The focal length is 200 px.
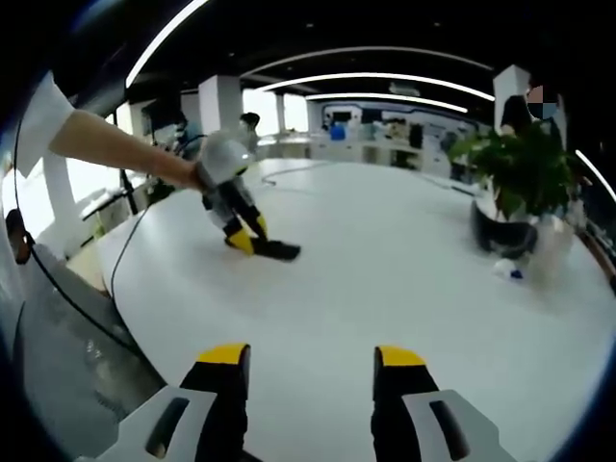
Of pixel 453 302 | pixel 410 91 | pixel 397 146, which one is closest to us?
pixel 453 302

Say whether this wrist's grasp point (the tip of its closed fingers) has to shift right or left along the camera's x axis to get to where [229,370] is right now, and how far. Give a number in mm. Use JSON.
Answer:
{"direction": "left", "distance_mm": 47}

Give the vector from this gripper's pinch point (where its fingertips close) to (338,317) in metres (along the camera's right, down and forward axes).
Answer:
(0.022, 0.025, 0.099)

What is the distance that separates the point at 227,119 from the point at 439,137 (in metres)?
3.772

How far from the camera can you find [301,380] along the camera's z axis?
0.163 m

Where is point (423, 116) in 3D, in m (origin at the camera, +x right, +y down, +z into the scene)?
(3.053, -3.508, 3.958)

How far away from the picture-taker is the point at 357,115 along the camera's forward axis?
4.615 metres

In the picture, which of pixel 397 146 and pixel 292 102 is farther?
pixel 292 102

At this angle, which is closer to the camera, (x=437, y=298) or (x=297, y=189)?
(x=437, y=298)

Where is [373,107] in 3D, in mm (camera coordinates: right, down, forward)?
(1755, -3845, 4378)

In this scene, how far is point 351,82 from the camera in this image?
13.197ft

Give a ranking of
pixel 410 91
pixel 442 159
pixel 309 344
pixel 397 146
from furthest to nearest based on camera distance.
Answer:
pixel 410 91 > pixel 397 146 > pixel 442 159 > pixel 309 344

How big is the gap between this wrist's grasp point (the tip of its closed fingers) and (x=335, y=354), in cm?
8.0

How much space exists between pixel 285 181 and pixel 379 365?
2.398 feet

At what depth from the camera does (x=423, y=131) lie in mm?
2552

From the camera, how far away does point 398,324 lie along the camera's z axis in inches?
8.21

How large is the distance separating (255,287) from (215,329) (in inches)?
3.34

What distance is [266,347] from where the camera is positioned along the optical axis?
0.639 feet

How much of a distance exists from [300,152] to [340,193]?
9.626ft

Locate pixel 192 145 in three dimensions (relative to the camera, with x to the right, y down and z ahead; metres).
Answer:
(-1.539, -1.342, 2.096)

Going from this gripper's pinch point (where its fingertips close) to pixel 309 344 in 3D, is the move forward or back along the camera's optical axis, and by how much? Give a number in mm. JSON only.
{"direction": "forward", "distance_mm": 71}

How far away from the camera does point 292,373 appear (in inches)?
6.66

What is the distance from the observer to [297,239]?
1.238 ft

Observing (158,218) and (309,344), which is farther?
(158,218)

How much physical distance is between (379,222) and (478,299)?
0.860ft

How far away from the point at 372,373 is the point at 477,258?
1.037 ft

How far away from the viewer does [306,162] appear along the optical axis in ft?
3.519
